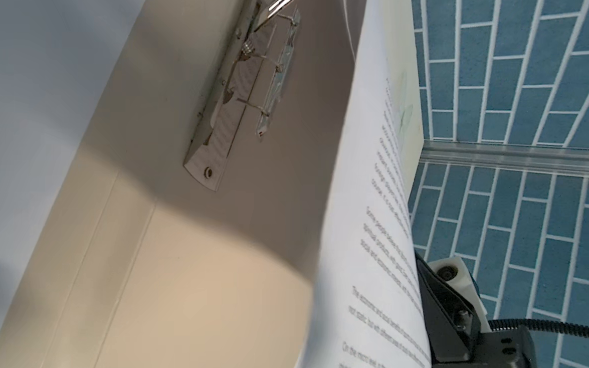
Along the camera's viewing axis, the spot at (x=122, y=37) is 11.6 cm out.
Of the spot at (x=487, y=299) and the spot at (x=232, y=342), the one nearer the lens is the spot at (x=232, y=342).
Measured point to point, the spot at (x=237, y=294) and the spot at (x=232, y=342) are 3.3 cm apart.
